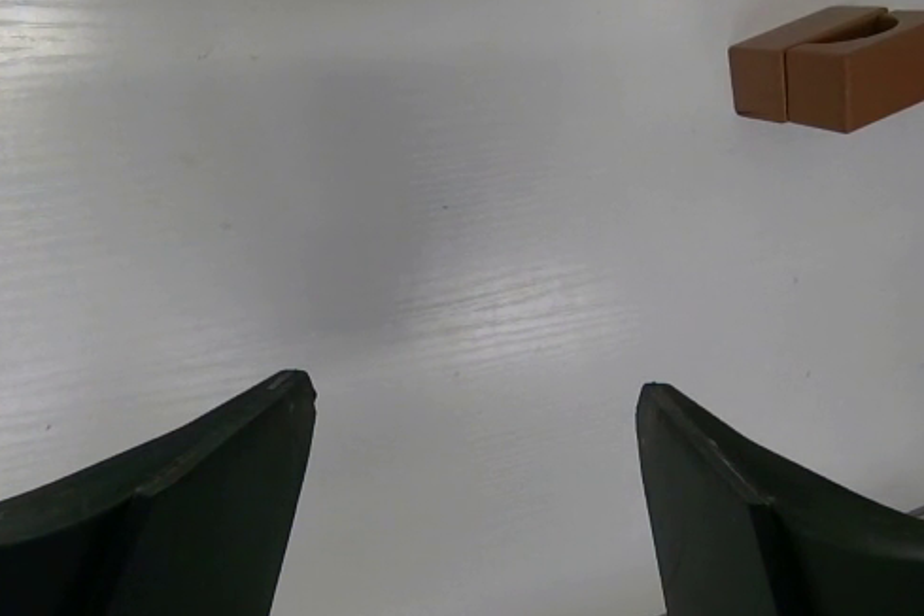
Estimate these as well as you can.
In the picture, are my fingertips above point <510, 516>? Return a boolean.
True
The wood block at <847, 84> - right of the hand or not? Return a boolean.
True
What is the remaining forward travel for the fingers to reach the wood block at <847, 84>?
151 mm
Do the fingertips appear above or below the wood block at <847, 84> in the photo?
Below
